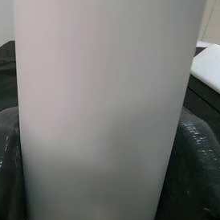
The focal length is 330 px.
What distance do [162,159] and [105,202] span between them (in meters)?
0.014

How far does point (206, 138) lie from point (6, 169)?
1.71 inches

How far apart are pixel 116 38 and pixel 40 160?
0.093ft

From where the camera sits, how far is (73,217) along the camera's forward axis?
6.9 centimetres

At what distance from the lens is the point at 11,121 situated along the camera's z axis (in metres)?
0.072

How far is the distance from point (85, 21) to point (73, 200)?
0.116ft

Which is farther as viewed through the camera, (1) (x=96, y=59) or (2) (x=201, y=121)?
(2) (x=201, y=121)

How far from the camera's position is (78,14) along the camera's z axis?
0.176 feet

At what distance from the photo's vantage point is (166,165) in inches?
2.89

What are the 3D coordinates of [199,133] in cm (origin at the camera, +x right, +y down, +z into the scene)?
(1.9, 0.5, 7.7)

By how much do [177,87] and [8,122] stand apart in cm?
3.7

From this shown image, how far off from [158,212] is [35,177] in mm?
30

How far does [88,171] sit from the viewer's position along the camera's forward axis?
6.3 centimetres

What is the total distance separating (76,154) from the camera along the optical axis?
0.062 meters

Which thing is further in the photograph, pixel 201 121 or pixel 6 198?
pixel 201 121

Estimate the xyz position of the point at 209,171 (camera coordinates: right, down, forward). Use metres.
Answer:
(0.018, 0.011, 0.066)

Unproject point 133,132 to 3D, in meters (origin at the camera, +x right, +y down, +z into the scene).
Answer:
(0.004, 0.004, 0.062)

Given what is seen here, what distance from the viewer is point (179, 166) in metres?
0.071

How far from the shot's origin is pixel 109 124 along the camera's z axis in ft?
0.195

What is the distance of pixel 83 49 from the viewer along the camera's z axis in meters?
0.055
